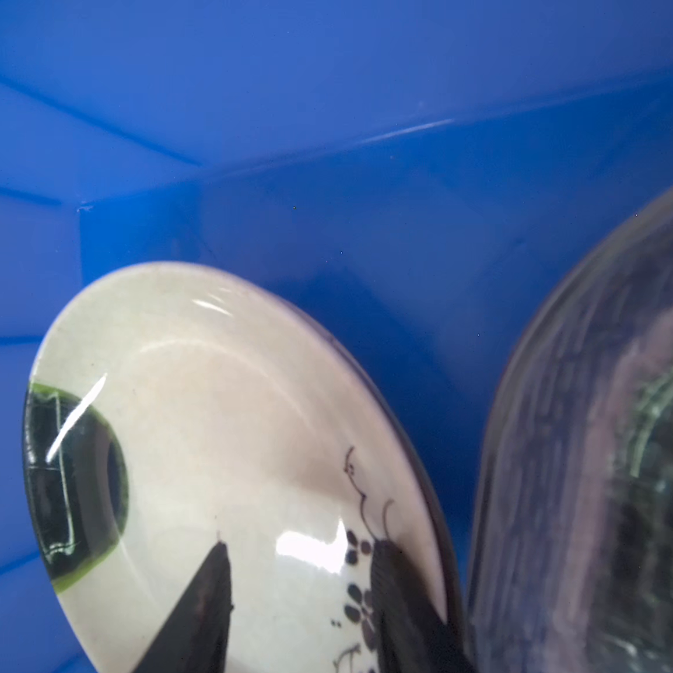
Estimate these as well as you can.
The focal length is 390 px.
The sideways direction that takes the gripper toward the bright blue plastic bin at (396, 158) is right.
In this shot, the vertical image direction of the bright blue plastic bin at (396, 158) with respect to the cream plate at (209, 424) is up.
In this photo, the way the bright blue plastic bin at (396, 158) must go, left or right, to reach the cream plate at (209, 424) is left.
